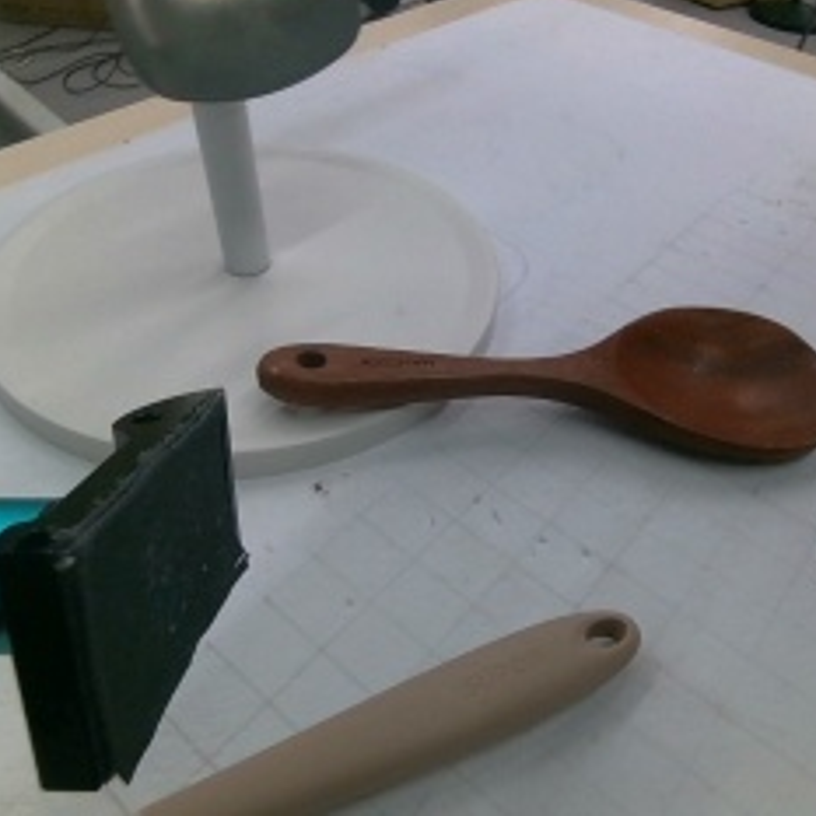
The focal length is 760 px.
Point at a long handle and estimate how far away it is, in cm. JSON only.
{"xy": [474, 702], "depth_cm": 18.8}
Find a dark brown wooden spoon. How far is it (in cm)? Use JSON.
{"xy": [705, 372], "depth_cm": 28.9}
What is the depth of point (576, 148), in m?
0.433
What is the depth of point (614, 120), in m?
0.464
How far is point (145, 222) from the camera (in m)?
0.333
